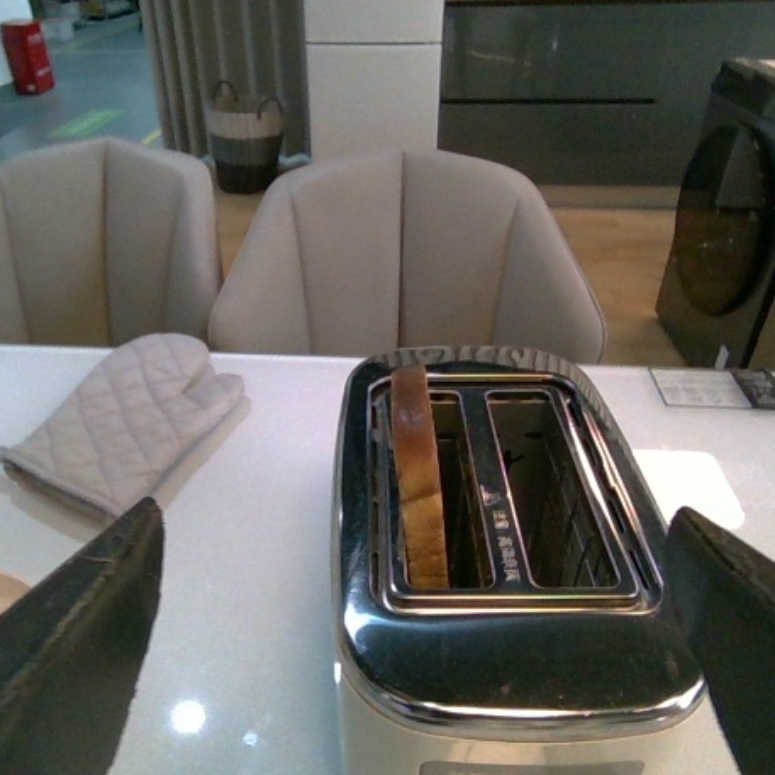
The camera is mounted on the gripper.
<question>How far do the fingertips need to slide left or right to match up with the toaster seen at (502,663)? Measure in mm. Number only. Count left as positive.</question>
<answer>-46</answer>
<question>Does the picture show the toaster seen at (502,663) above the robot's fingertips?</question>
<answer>no</answer>
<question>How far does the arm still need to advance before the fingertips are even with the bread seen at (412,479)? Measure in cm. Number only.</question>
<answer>17.0</answer>
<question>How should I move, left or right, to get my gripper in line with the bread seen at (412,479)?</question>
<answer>right</answer>
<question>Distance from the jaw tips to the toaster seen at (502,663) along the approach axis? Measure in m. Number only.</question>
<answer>0.087</answer>
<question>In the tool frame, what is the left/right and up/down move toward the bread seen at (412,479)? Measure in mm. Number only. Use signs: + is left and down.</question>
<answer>(-17, 128)</answer>
